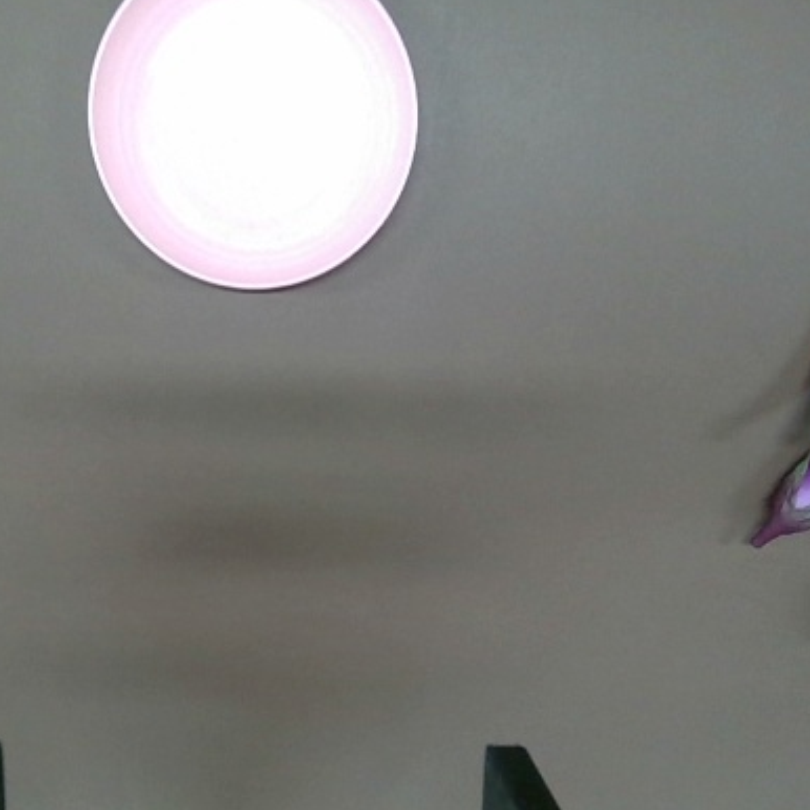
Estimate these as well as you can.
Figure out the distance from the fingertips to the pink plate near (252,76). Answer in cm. Around 43.6 cm to the pink plate near (252,76).
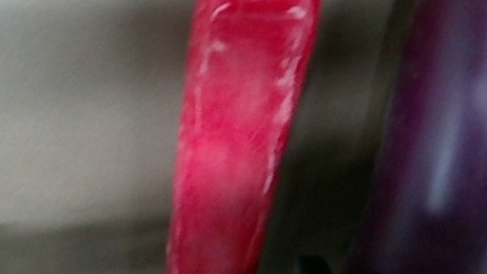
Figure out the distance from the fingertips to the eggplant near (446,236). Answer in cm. Around 8.6 cm to the eggplant near (446,236).
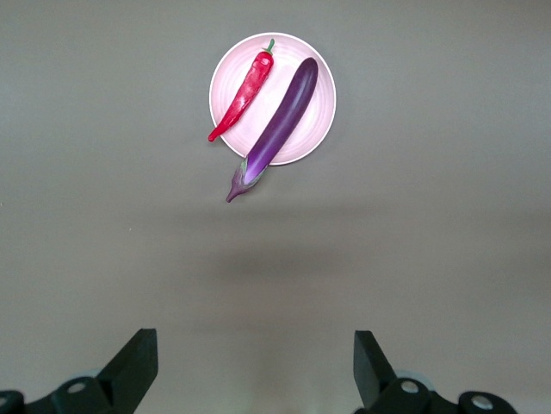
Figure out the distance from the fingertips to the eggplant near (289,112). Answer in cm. Around 40.1 cm to the eggplant near (289,112).
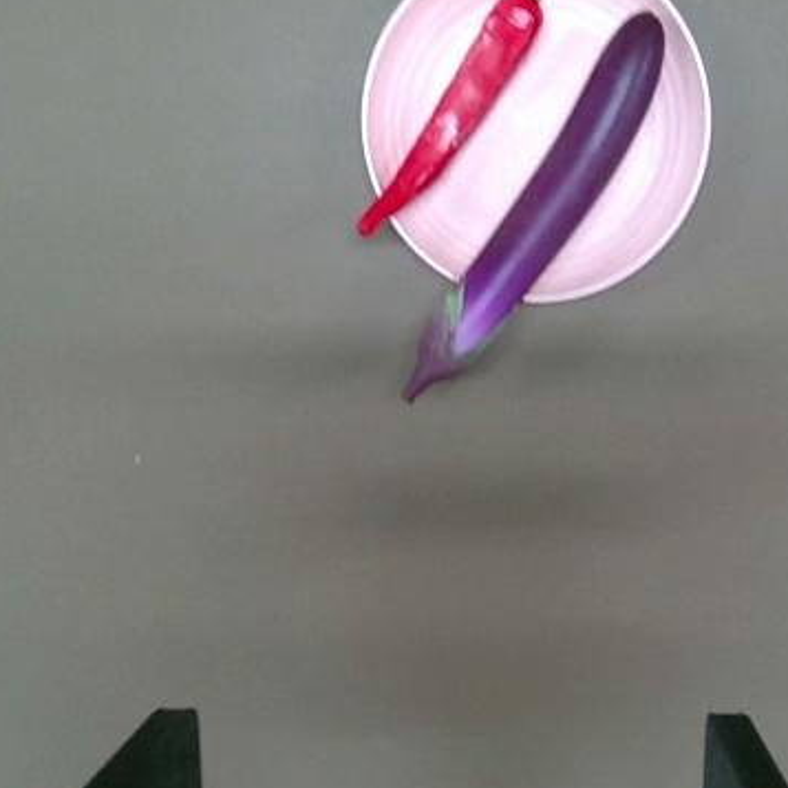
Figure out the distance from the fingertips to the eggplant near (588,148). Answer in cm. Around 37.1 cm to the eggplant near (588,148).
